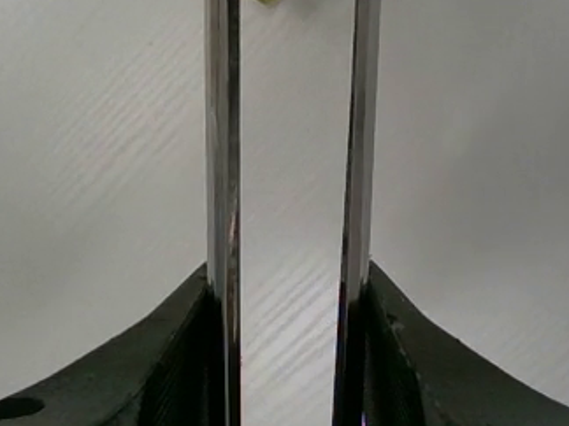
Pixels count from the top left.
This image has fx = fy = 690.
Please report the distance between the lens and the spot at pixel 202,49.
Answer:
26.1 centimeters.
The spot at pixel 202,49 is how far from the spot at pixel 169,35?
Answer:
1.4 centimeters.
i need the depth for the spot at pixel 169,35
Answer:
26.2 centimeters.
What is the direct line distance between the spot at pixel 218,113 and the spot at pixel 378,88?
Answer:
6.2 centimeters.
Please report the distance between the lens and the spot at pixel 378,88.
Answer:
25.3 centimeters.
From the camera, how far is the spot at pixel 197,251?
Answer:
27.9 centimeters.
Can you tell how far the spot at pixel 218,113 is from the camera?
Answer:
26.5 centimeters.
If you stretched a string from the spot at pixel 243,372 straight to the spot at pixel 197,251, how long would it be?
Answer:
5.4 centimeters.
